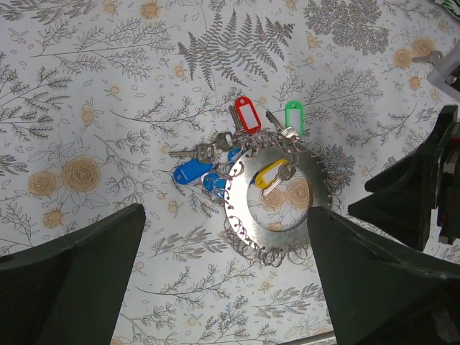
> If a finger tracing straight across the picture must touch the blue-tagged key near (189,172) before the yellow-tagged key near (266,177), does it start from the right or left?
Left
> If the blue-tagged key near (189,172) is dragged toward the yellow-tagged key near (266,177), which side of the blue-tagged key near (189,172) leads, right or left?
Right
